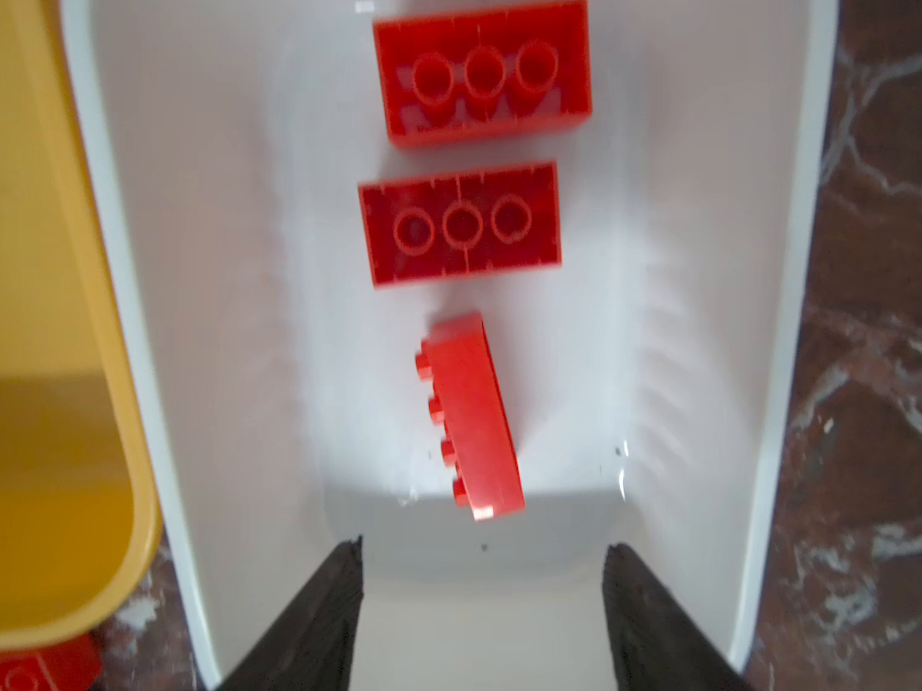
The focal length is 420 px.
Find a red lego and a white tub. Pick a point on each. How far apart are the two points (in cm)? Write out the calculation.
Red lego: at (482, 72), depth ~ 12.8 cm
White tub: at (224, 72), depth ~ 12.3 cm
Gap in the image plane ~ 7.6 cm
Depth gap = 12.8 - 12.3 = 0.5 cm
Straight-line distance = sqrt(gap in the image plane**2 + depth gap**2) = sqrt(7.6**2 + 0.5**2) = 7.6 cm
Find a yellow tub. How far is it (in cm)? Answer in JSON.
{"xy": [32, 523], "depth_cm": 15.4}
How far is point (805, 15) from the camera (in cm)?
8.9
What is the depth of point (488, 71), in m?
0.127
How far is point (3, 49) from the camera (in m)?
0.140
